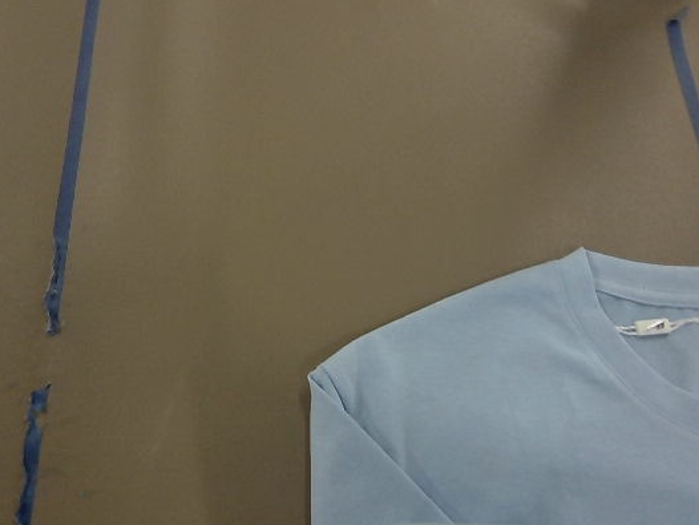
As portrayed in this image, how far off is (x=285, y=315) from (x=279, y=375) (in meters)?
0.034

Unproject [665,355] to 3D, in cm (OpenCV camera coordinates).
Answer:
(17.0, 5.0, 33.9)

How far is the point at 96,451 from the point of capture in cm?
31.9

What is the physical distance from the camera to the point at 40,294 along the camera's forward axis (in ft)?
1.155

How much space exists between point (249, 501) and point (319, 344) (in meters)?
0.088

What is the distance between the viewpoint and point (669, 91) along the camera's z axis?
0.405m

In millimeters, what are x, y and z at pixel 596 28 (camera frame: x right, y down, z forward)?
(167, -159, 424)

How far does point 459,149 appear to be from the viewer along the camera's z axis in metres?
0.389

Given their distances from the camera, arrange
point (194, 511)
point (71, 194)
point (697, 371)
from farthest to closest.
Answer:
point (71, 194) → point (697, 371) → point (194, 511)

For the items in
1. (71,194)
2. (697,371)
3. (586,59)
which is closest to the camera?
(697,371)

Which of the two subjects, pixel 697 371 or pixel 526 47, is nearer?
pixel 697 371

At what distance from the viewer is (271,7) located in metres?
0.432

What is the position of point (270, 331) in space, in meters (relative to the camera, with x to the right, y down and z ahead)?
(-0.044, 0.039, 0.345)

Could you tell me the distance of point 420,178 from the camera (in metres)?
0.381

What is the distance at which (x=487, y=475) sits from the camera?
1.032 ft

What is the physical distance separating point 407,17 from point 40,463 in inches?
14.06

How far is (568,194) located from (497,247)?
5.7cm

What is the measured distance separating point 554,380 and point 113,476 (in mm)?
236

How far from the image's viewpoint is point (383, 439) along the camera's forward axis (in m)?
0.321

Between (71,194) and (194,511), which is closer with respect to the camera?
(194,511)

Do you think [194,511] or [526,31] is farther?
[526,31]

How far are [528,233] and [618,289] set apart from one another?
58 mm

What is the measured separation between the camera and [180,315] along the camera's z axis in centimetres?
34.8
